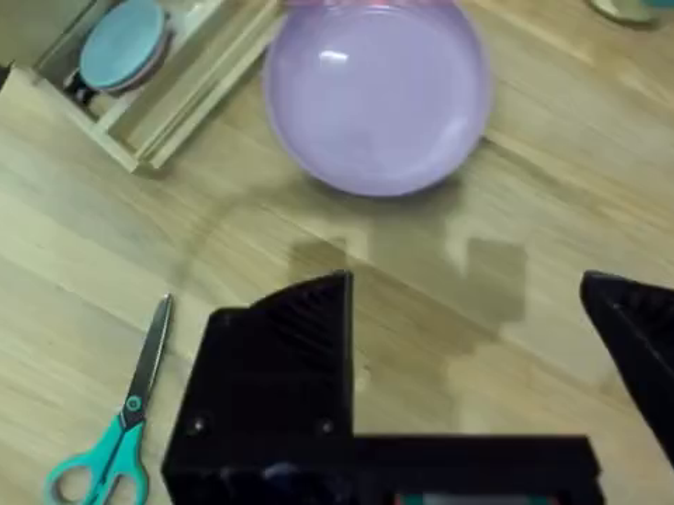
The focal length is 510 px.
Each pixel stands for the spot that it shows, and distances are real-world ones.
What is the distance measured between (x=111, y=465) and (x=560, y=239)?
16.16 inches

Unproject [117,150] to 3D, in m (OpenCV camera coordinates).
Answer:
(-0.173, -0.080, 0.411)

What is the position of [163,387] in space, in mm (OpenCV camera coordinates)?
(-144, 112, 428)

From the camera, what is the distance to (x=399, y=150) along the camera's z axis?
16.64 inches

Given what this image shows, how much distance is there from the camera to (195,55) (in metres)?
0.423

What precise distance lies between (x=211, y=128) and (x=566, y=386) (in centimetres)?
36.4

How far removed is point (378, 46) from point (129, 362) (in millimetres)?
333

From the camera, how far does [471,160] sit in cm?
42.3

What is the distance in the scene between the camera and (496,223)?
42.0 centimetres

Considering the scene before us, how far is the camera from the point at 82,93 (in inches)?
17.01

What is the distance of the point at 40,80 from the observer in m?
0.414

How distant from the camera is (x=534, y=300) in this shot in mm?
418

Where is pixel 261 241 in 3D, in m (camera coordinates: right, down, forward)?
(-0.062, -0.009, 0.426)

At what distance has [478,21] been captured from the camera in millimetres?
427

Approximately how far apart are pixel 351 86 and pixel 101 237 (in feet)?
0.795

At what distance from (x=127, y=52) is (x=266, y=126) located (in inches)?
4.69

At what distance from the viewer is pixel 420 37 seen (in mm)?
421

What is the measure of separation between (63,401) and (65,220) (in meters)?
0.150
